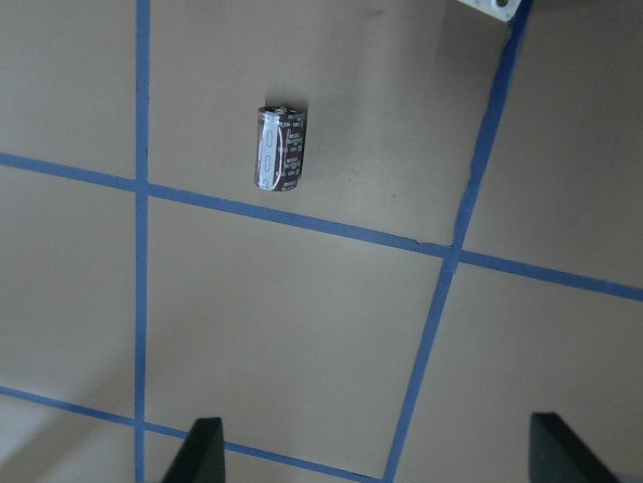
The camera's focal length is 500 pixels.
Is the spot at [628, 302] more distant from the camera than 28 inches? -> no
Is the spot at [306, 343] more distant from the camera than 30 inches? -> no
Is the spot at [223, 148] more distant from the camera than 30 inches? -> no
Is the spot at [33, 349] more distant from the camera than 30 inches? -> no
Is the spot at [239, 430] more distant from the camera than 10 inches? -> yes
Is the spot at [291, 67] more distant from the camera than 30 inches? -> no
